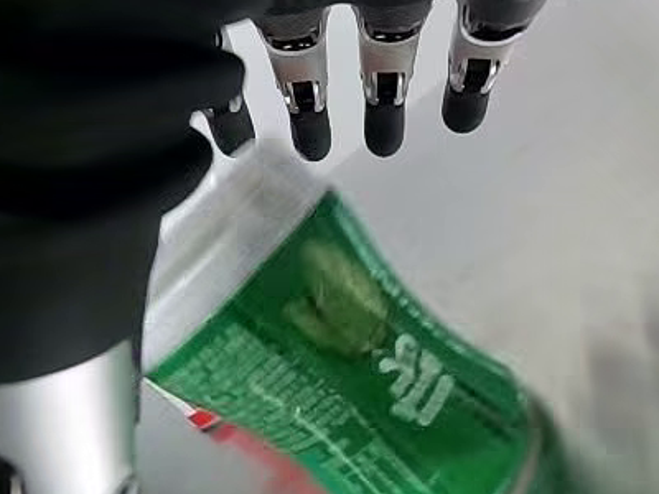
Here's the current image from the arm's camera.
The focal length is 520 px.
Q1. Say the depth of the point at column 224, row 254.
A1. 9.7 centimetres

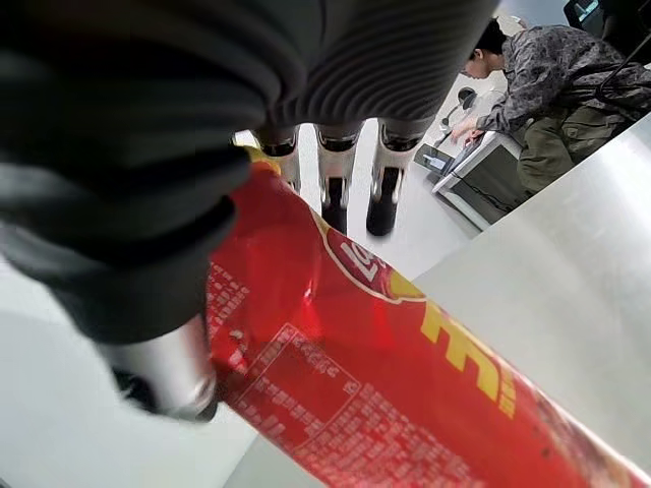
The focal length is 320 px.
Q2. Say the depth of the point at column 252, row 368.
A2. 9.2 centimetres

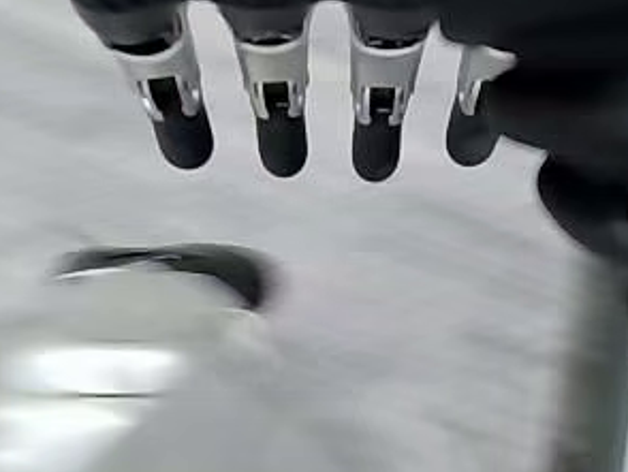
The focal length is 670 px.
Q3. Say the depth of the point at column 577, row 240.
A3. 6.4 centimetres

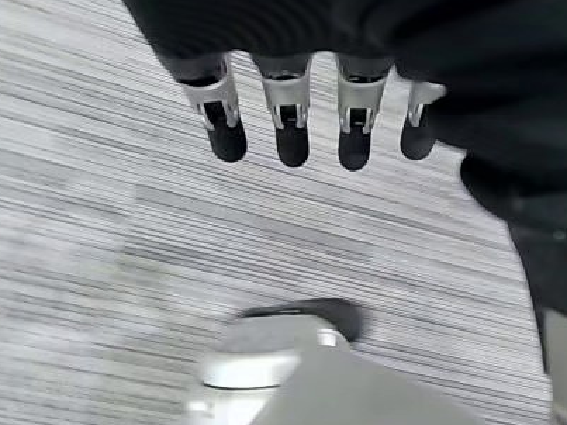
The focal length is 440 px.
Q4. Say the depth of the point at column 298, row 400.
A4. 15.5 centimetres

